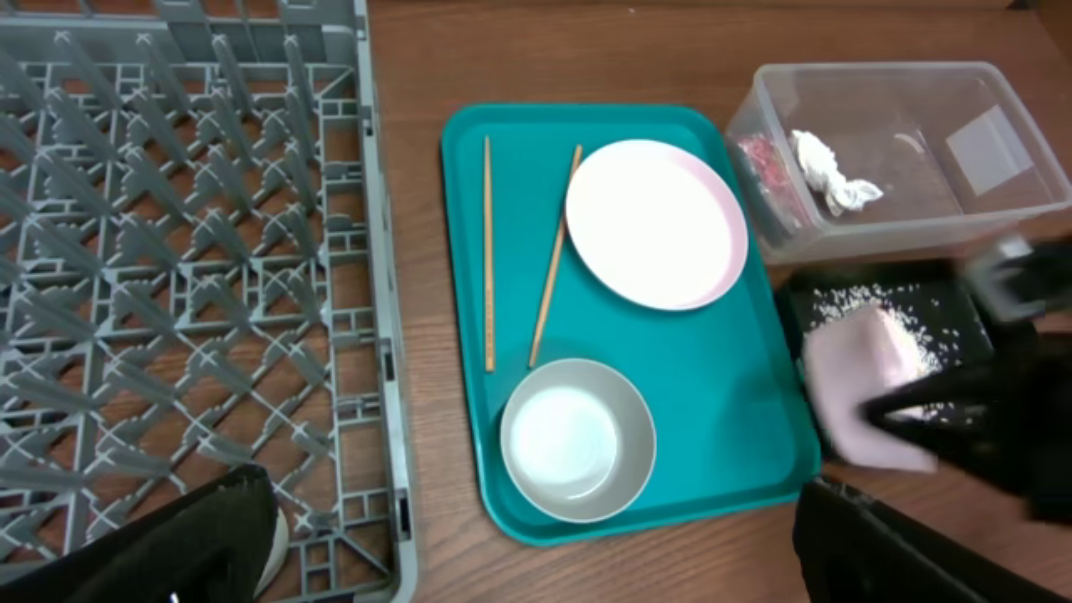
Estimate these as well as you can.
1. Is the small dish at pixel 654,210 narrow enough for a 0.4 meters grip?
Yes.
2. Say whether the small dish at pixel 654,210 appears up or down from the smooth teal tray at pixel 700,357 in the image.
up
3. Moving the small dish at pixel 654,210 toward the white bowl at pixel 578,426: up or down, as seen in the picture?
down
